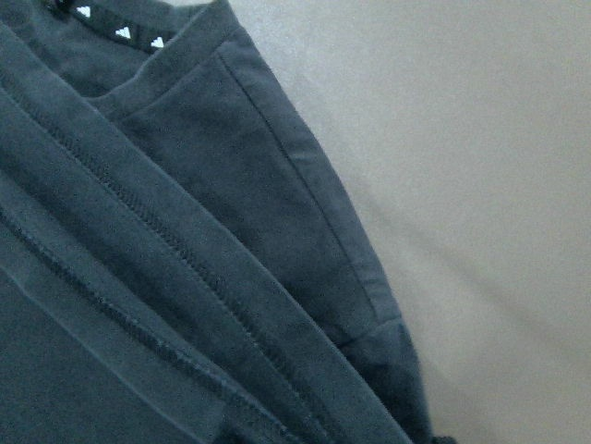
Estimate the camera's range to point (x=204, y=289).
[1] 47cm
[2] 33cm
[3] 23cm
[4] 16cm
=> [4]
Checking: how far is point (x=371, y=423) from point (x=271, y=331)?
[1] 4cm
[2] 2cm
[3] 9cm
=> [1]
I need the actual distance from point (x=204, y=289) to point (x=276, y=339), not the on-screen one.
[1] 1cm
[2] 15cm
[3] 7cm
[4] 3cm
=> [4]
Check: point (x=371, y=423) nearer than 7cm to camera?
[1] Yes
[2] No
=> [2]
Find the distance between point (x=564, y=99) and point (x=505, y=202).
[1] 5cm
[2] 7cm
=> [1]
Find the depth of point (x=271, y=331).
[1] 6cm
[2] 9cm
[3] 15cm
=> [3]
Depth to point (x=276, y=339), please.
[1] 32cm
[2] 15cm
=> [2]
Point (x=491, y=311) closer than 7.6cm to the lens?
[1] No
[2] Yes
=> [1]
